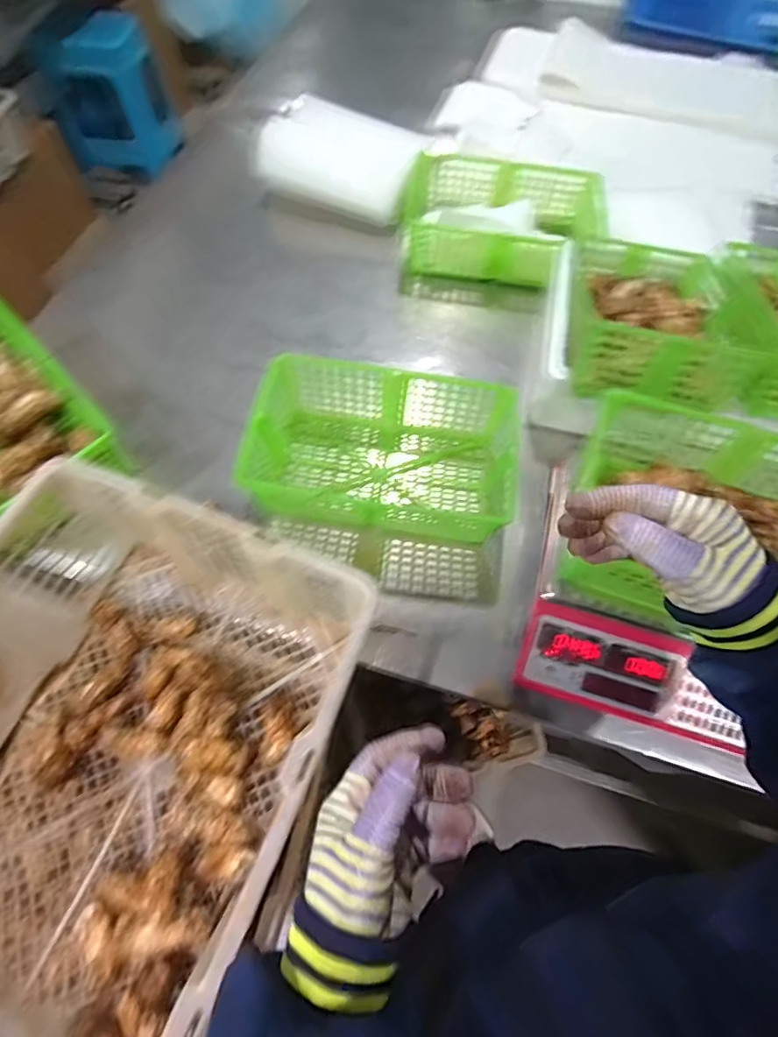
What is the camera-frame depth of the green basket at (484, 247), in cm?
91.1
